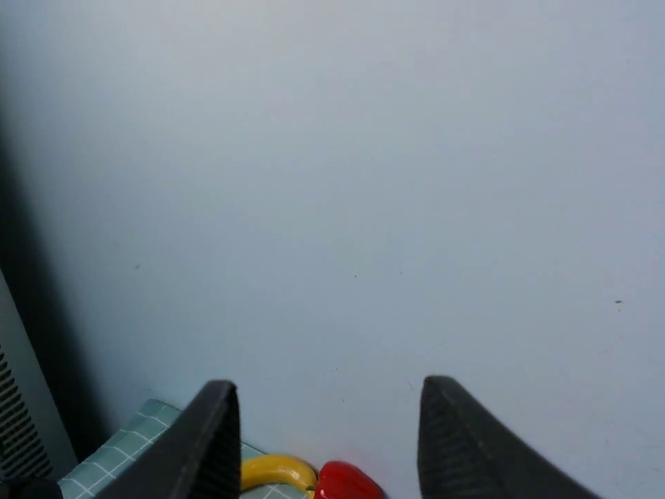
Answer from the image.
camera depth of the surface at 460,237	59 cm
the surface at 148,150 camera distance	81 cm
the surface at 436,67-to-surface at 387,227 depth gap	10 cm
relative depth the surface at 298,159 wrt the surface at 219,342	-25 cm
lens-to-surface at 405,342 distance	69 cm
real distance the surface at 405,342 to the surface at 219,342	33 cm
